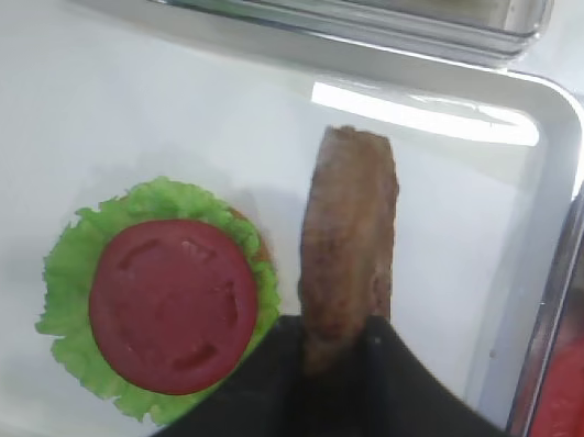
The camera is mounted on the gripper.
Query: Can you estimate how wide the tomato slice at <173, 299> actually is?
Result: Close to 7.9 cm.
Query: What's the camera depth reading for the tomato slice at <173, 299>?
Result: Around 25.2 cm.
